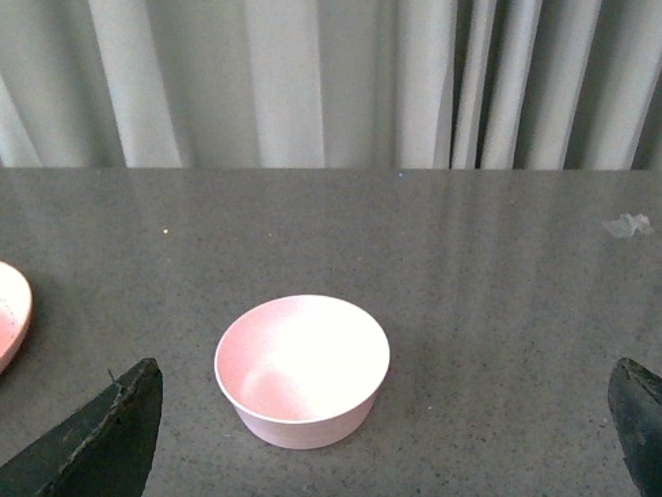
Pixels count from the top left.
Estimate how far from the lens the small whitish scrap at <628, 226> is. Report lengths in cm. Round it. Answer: ~59 cm
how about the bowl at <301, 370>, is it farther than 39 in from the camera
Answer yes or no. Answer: No
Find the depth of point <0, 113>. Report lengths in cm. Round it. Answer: ~69 cm
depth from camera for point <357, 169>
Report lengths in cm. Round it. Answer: ~72 cm
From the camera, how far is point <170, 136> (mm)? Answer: ~705 mm
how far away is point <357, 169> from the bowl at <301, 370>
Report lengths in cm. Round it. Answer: ~37 cm
